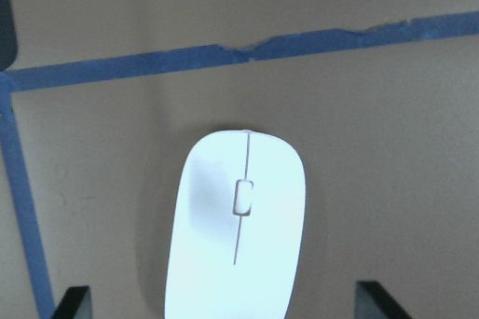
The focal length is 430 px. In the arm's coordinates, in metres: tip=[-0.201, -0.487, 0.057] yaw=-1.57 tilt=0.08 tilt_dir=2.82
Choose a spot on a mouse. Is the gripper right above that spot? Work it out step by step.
Mouse: at (235, 238)
Where the gripper would land: (216, 247)
Offset right in the picture ~ 0.008 m
Offset up in the picture ~ 0.005 m
Picture right, in the arm's axes = (cos(yaw), sin(yaw)) = (cos(-1.57), sin(-1.57)) = (0.001, -1.000)
Picture up, in the arm's axes = (-sin(yaw), cos(yaw)) = (1.000, 0.001)
Move = offset right * picture right + offset up * picture up = 0.008 * (0.001, -1.000) + 0.005 * (1.000, 0.001) = (0.005, -0.008) m
New position = tip + move = (-0.201, -0.487) + (0.005, -0.008) = (-0.196, -0.495) m
Distance to move = sqrt(0.005**2 + (-0.008)**2) = 0.009 m
Lined up (within 0.02 m)? 0.009 < 0.02, so yes
